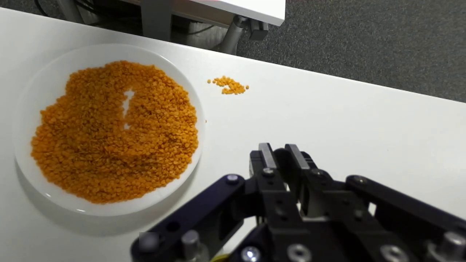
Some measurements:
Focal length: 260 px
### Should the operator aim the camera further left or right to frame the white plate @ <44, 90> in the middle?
left

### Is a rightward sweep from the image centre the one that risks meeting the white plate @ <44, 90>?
no

